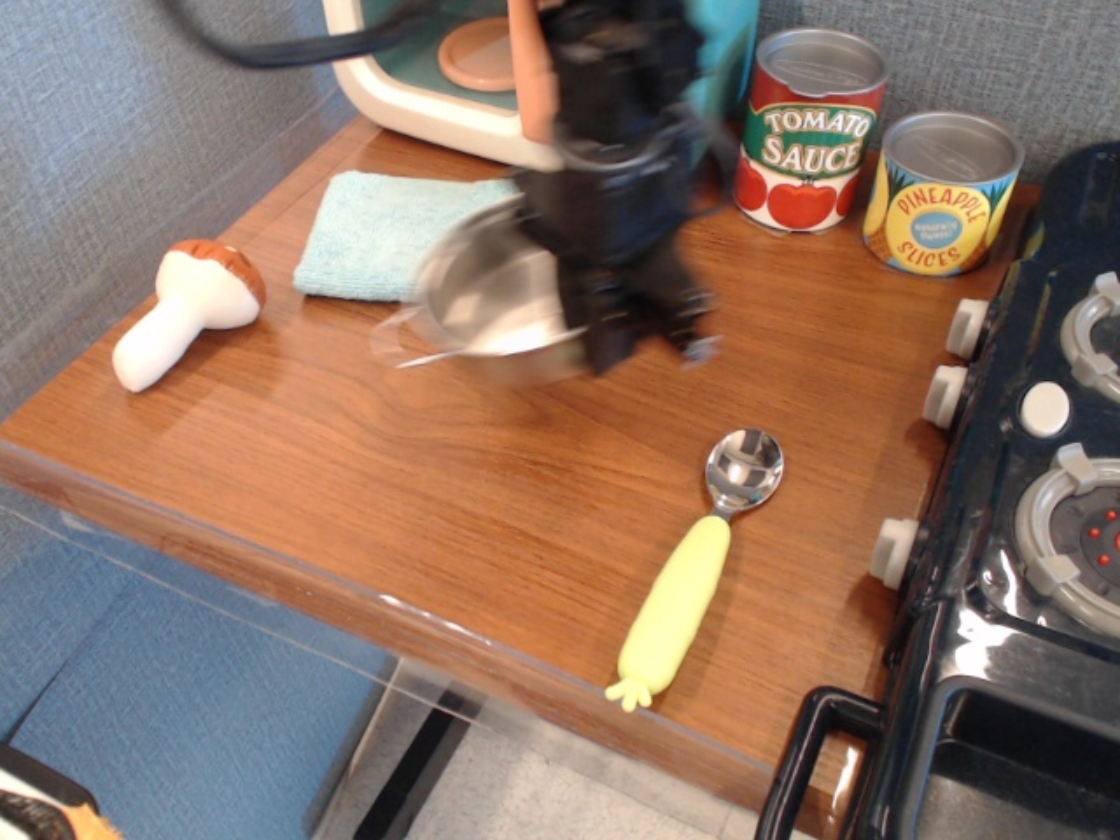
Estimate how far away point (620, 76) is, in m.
0.323
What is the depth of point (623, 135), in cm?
33.8
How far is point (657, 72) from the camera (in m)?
0.319
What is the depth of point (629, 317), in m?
0.396
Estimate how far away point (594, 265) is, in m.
0.383
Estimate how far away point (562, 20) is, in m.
0.337
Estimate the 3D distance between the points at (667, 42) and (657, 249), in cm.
8.7
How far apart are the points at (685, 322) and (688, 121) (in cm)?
6.8
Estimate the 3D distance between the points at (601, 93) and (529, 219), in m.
0.097
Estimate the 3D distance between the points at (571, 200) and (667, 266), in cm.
4.1
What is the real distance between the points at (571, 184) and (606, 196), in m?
0.019
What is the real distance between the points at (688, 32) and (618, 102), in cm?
2.9
